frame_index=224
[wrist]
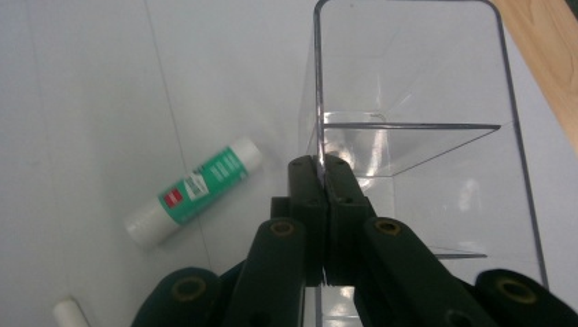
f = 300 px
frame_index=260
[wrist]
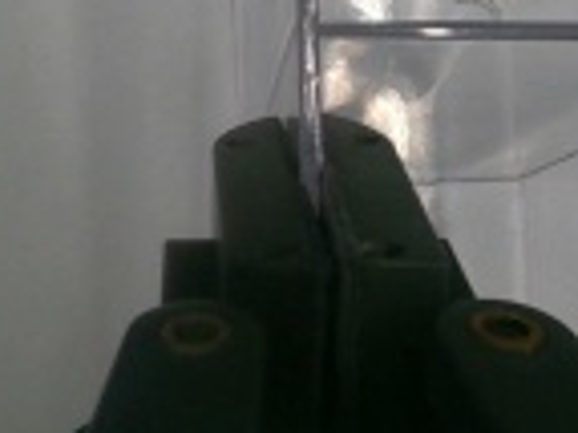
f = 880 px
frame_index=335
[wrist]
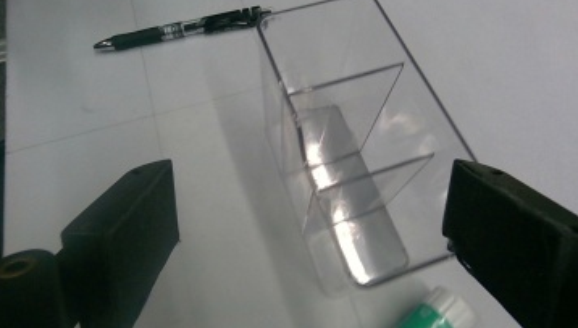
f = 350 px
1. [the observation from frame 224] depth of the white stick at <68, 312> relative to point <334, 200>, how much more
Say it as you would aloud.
eleven centimetres
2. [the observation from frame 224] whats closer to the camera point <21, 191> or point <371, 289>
point <371, 289>
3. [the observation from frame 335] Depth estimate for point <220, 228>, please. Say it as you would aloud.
twenty-three centimetres
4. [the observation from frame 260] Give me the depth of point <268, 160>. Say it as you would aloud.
ten centimetres
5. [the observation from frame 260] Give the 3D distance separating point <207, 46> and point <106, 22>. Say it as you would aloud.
three centimetres
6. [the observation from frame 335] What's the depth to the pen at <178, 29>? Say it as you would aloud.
twenty-eight centimetres
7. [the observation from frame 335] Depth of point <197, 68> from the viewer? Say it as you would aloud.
twenty-eight centimetres
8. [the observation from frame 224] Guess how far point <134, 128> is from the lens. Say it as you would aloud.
twenty-two centimetres
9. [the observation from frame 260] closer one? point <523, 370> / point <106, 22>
point <523, 370>
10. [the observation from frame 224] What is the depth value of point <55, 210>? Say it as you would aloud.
twenty-one centimetres
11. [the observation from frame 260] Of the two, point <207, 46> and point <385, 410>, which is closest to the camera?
point <385, 410>
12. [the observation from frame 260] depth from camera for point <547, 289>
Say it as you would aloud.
twenty-two centimetres
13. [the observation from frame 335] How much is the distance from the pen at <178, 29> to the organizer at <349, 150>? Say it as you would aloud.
seventeen centimetres
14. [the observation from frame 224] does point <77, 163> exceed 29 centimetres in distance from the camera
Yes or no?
no
